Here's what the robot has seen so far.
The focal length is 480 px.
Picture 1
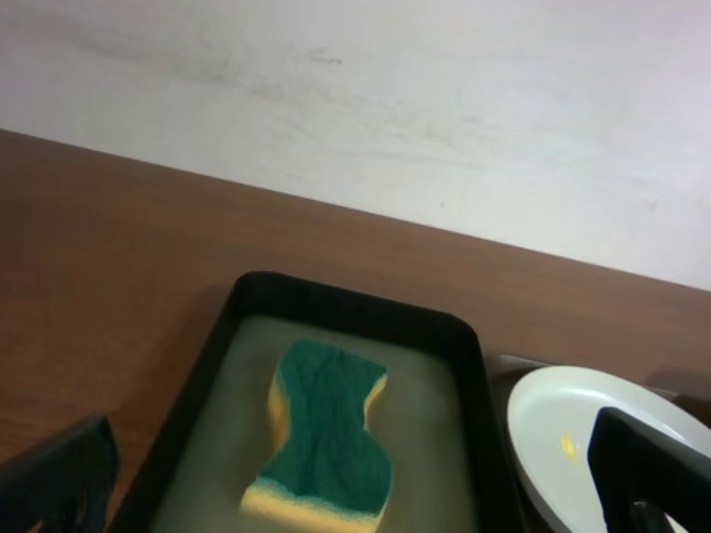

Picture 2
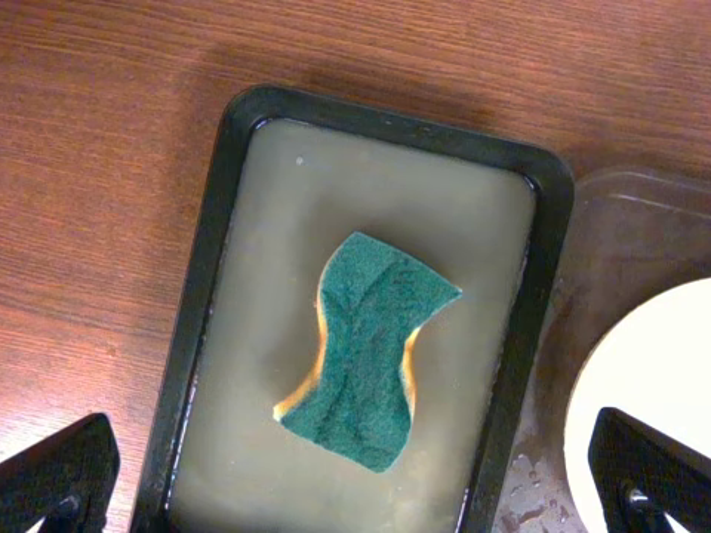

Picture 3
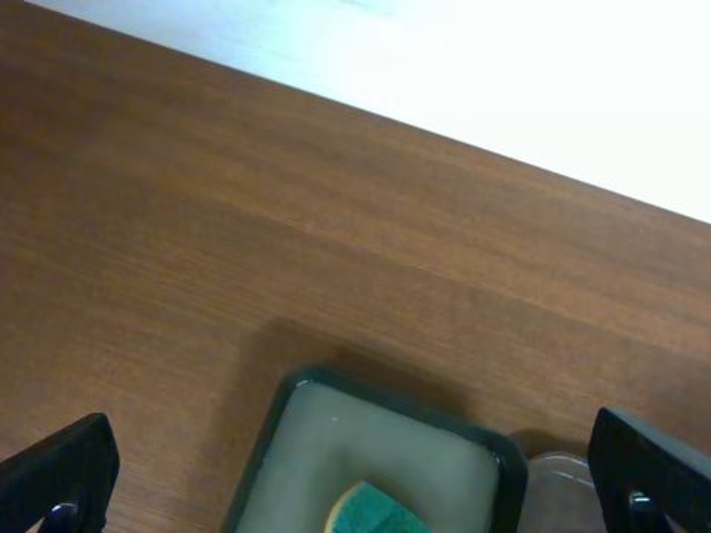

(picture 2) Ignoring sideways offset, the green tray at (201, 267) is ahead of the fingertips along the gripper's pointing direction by 173 mm.
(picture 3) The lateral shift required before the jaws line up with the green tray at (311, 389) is 35 mm to the left.
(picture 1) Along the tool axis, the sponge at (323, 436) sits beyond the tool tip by 126 mm.
